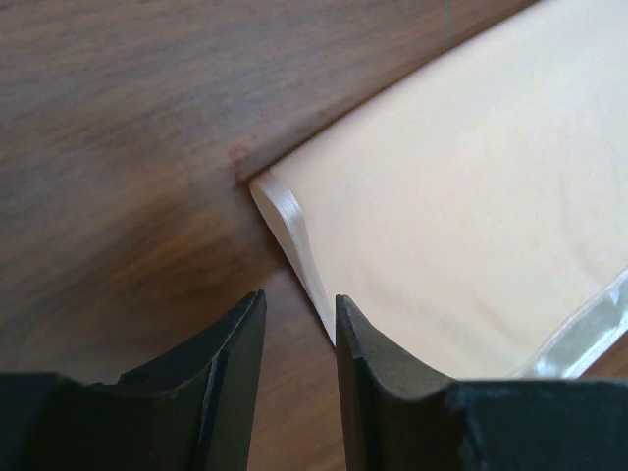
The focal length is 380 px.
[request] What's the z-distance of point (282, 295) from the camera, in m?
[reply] Looks like 0.182 metres.
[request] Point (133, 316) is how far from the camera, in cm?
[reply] Roughly 15.7 centimetres from the viewpoint.
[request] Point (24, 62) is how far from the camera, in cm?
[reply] It's roughly 12.7 centimetres from the lens.
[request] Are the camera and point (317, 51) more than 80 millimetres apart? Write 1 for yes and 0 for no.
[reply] 1
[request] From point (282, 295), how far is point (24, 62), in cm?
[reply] My estimate is 13.1 centimetres.
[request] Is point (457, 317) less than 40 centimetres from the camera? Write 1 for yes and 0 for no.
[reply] 1
